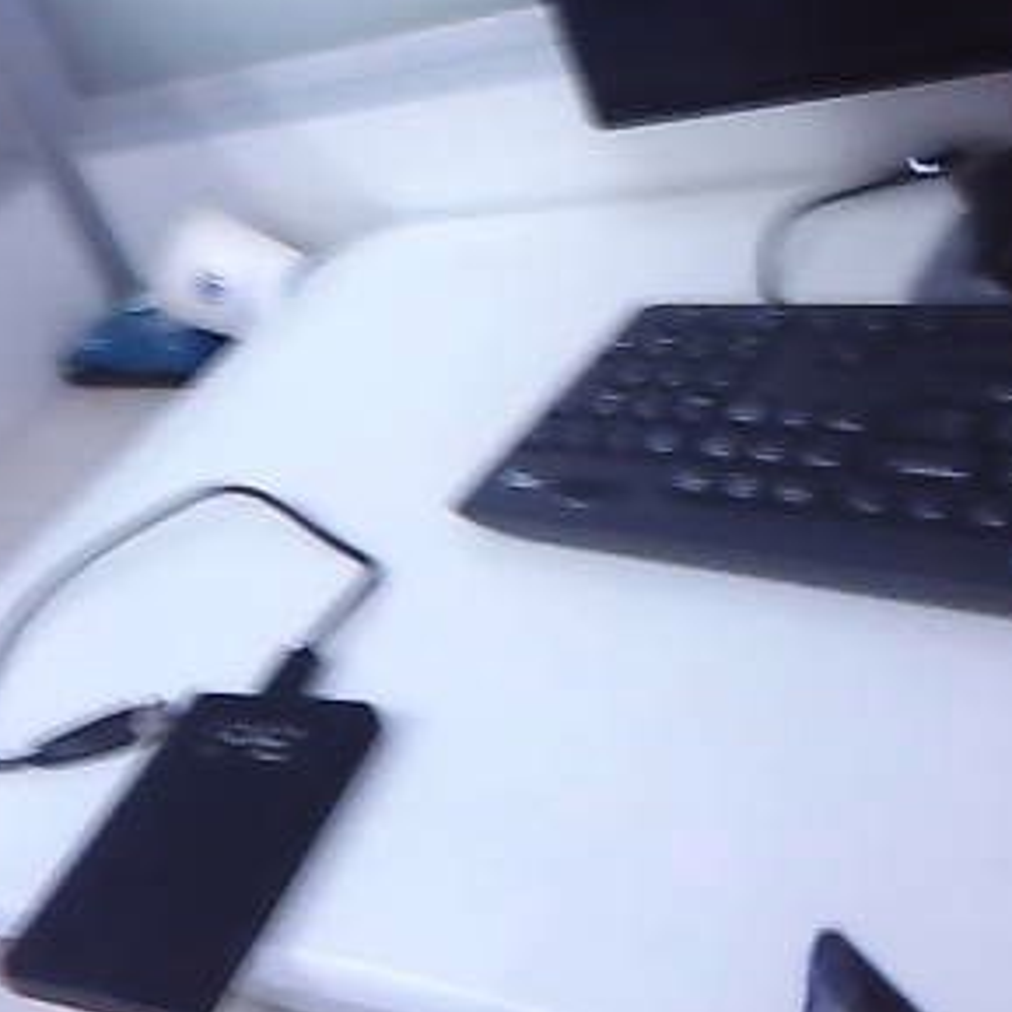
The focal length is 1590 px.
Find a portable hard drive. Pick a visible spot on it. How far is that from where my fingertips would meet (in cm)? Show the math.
Where the fingertips would meet: at (207, 968), depth ≈ 9.6 cm
Portable hard drive: at (152, 915), depth ≈ 47.4 cm
Forward = object depth - fingertip depth = 47.4 - 9.6 = 37.8 cm
Right of the fingertips ≈ -5.2 cm
Down from the fingertips ≈ 13.1 cm
Total distance = sqrt(forward^2 + right^2 + down^2) = sqrt(37.8^2 + (-5.2)^2 + 13.1^2) = 40.3 cm
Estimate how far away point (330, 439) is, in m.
0.711
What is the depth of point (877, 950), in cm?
38.1
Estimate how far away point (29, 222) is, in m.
1.027
